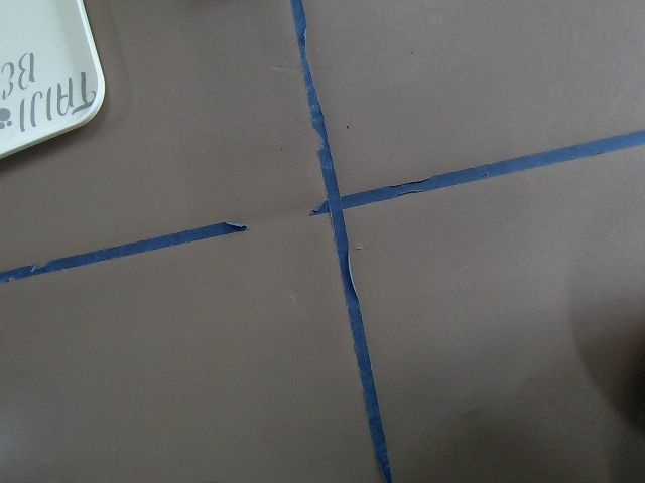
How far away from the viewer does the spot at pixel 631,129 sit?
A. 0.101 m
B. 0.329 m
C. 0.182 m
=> B.
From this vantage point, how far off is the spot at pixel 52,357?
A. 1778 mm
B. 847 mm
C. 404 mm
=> C.
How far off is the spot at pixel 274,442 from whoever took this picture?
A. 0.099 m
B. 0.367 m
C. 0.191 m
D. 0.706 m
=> B.
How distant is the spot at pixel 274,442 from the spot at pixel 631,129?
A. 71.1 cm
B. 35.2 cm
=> B.
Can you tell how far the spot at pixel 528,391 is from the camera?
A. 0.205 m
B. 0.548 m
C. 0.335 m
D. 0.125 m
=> C.
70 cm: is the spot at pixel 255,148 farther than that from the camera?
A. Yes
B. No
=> B.
